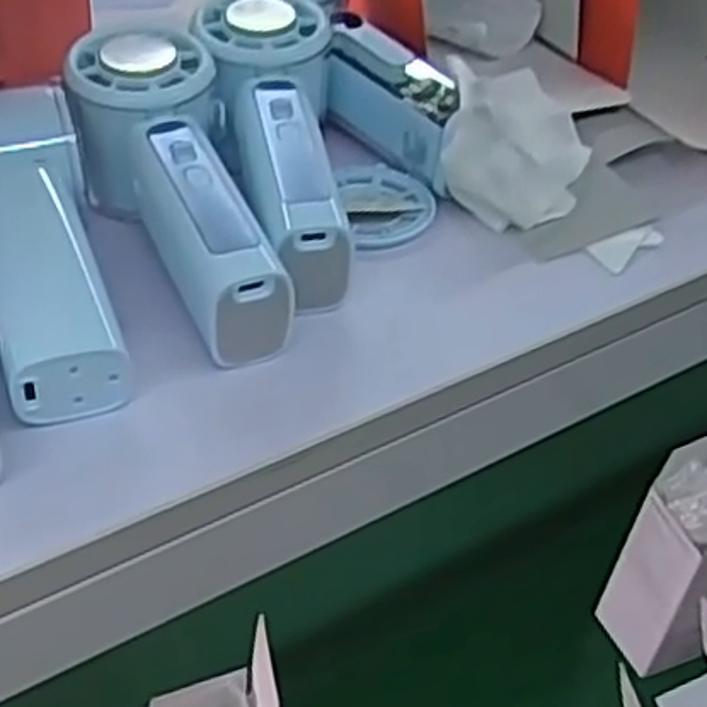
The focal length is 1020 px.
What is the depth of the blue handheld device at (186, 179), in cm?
38.4
